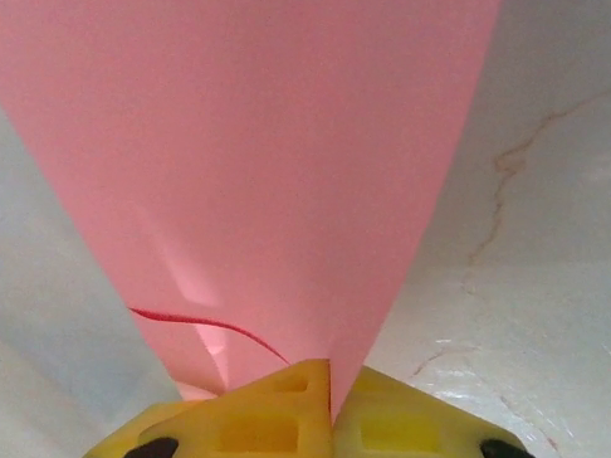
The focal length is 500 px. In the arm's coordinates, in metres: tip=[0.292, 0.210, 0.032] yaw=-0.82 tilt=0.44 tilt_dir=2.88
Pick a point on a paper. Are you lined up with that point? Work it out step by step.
Paper: at (234, 87)
Going straight down, the gripper lands at: (360, 316)
Error right in the picture ≈ -0.024 m
Error up in the picture ≈ 0.049 m
Picture right, in the arm's axes = (cos(yaw), sin(yaw)) = (cos(-0.82), sin(-0.82)) = (0.682, -0.731)
Picture up, in the arm's axes = (-sin(yaw), cos(yaw)) = (0.731, 0.682)
Move = error right × picture right + error up × picture up = -0.024 × (0.682, -0.731) + 0.049 × (0.731, 0.682) = (0.019, 0.051) m
Goal = tip + move = (0.292, 0.210) + (0.019, 0.051) = (0.311, 0.261) m
Distance to move = √(0.019² + 0.051²) = 0.054 m
Lined up (within 0.02 m)? 0.054 ≥ 0.02, so no
